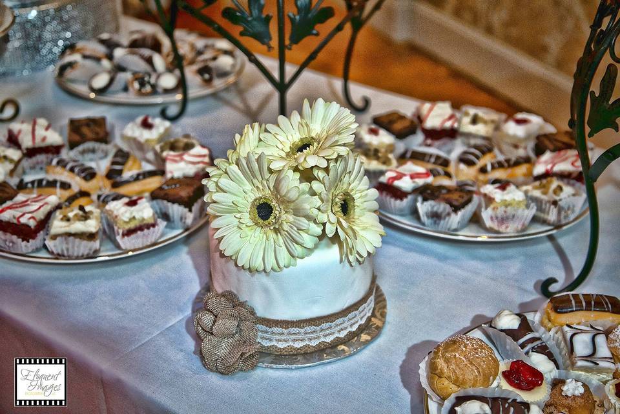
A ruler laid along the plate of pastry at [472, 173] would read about 28.2 centimetres.
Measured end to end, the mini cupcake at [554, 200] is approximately 7.4 centimetres.
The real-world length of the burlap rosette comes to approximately 7.6 centimetres.
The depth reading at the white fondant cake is 98.4 centimetres.
